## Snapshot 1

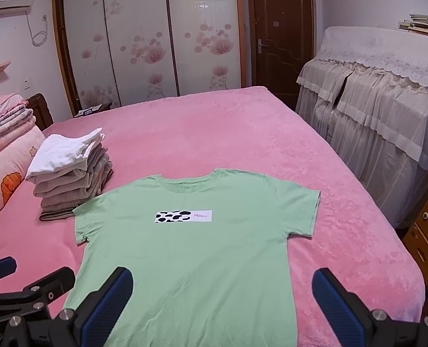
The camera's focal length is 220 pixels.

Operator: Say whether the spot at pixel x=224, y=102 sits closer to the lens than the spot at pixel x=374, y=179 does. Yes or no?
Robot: no
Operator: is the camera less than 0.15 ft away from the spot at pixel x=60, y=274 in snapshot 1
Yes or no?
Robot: no
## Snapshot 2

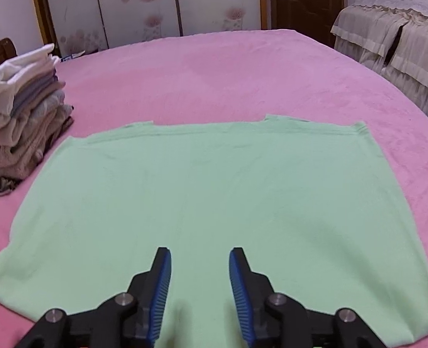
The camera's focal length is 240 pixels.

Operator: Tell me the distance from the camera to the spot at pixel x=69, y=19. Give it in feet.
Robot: 5 ft
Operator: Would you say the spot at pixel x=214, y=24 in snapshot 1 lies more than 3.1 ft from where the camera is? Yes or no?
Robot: yes
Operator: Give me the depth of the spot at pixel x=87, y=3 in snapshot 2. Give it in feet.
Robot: 5 ft
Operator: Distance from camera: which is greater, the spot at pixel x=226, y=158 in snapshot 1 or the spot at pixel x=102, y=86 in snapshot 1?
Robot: the spot at pixel x=102, y=86 in snapshot 1
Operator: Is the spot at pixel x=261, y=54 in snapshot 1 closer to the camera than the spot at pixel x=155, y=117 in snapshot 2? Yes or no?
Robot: no
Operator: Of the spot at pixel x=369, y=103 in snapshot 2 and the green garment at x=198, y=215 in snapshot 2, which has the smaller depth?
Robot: the green garment at x=198, y=215 in snapshot 2
